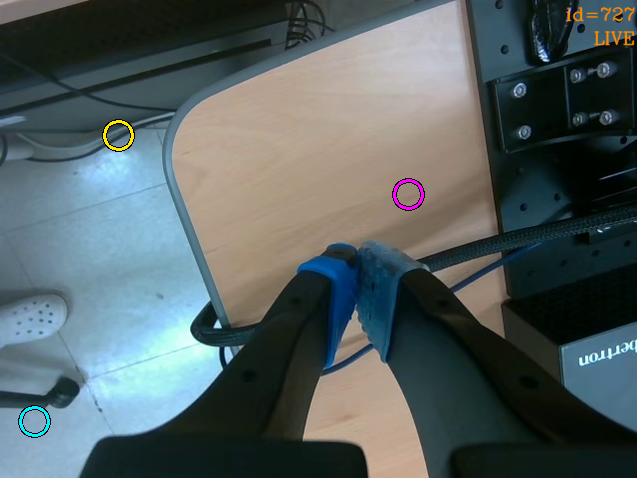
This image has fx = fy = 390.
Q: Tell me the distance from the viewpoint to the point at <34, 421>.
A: 115.1 cm
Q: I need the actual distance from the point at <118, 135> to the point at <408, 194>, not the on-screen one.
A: 90.0 cm
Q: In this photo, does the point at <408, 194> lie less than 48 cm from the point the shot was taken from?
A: yes
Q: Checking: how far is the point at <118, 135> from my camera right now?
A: 96.4 cm
